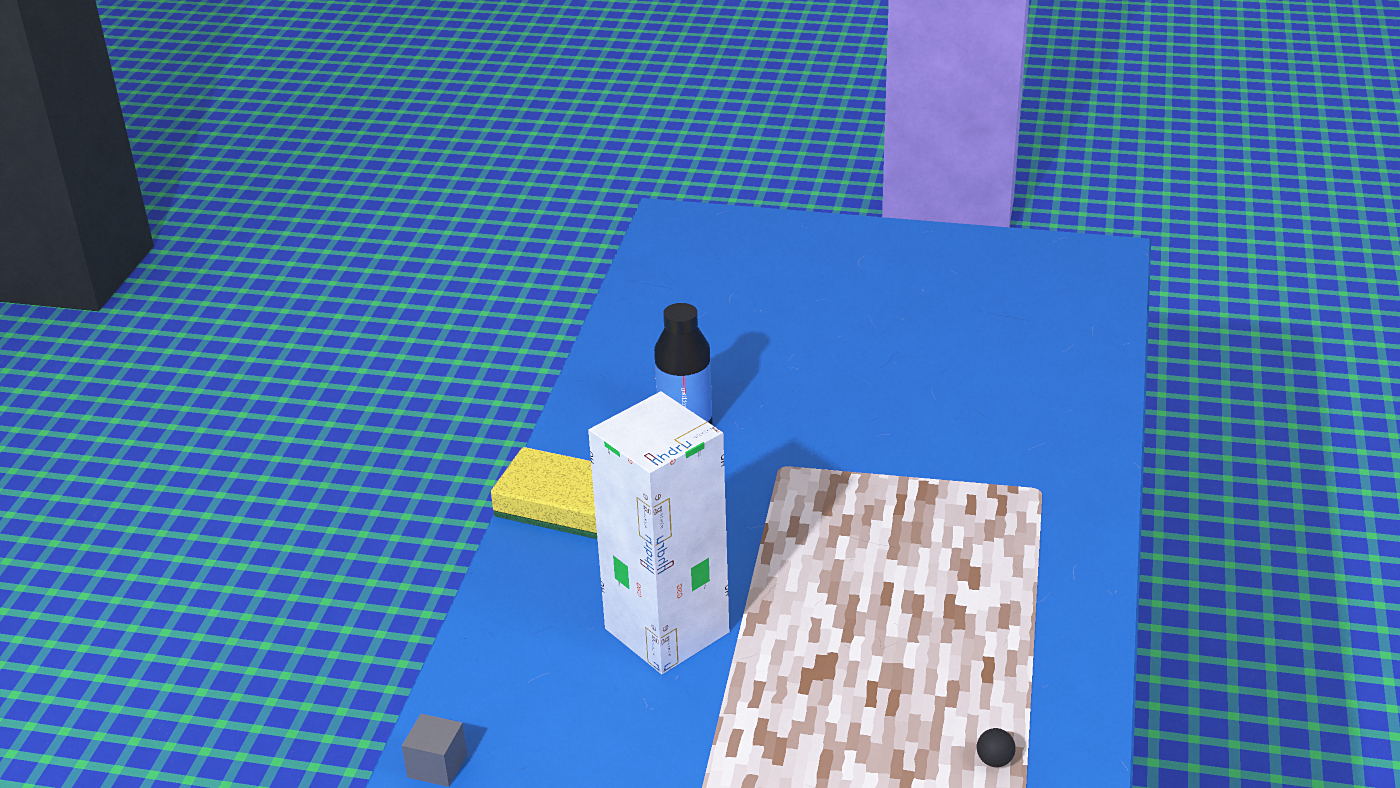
viewer distance to the box at pixel (661, 529) = 137 centimetres
3D distance between the cube at pixel (434, 750) and the box at pixel (661, 529) = 23 centimetres
camera depth of the ball at pixel (996, 747) = 134 centimetres
larger camera distance pixel (1353, 265) or the cube at pixel (434, 750) = pixel (1353, 265)
pixel (687, 561) depth from viewpoint = 141 centimetres
viewer distance to the bottle at pixel (684, 361) = 163 centimetres
